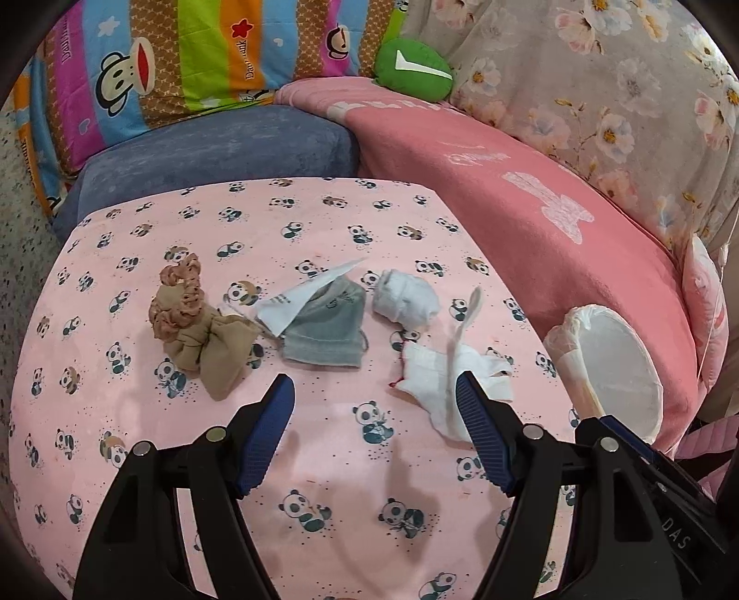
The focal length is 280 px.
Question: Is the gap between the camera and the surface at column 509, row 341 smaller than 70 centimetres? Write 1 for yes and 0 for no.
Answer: 1

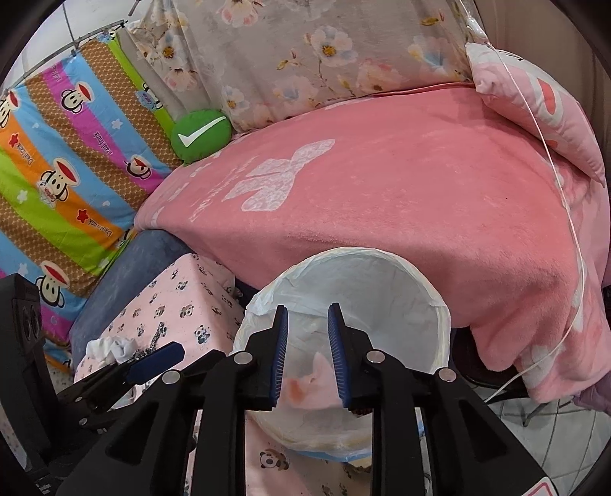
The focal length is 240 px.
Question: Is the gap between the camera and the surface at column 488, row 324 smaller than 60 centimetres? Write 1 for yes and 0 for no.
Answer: 1

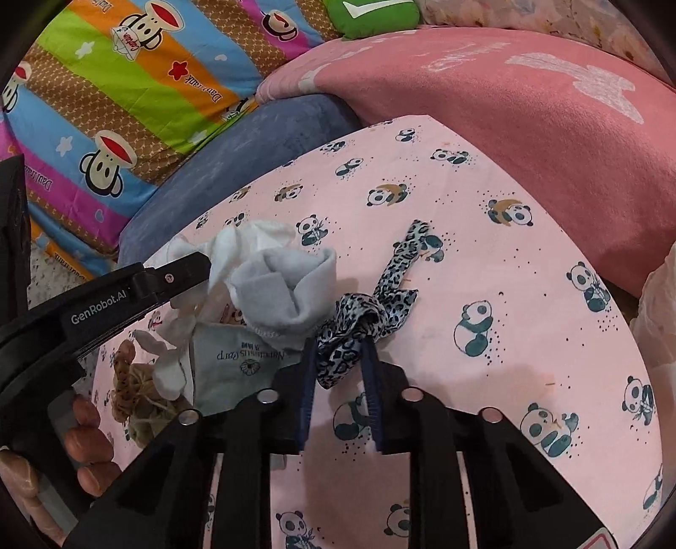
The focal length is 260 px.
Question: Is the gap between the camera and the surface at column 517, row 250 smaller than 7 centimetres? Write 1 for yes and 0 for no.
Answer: 0

